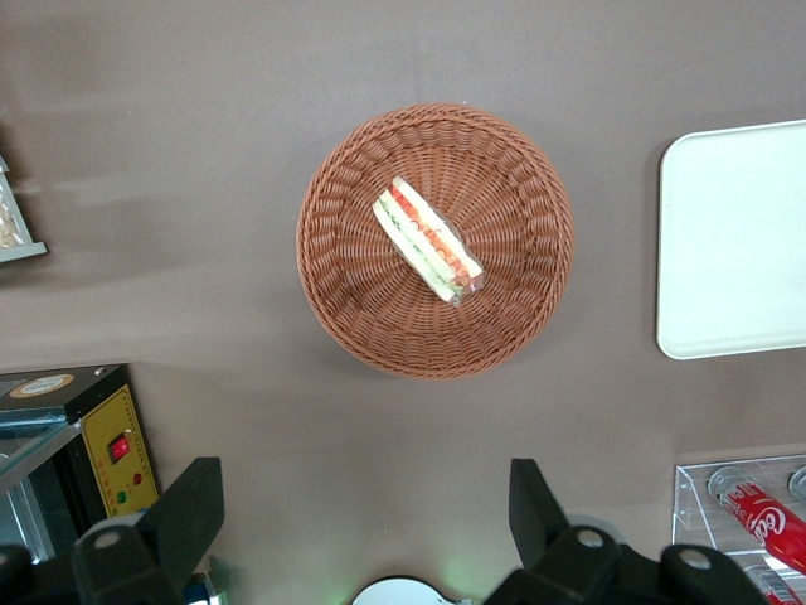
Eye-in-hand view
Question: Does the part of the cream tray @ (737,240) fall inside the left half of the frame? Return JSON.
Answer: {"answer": "no"}

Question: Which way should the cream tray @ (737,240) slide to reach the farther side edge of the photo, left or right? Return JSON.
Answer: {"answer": "left"}

